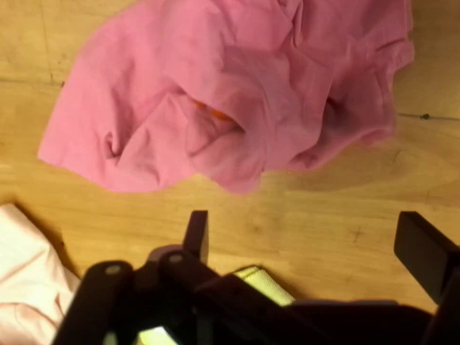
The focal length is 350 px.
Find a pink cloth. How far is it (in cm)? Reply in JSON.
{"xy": [287, 63], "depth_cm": 24.1}
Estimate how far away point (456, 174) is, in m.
0.290
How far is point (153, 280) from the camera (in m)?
0.111
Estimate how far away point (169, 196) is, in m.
0.326
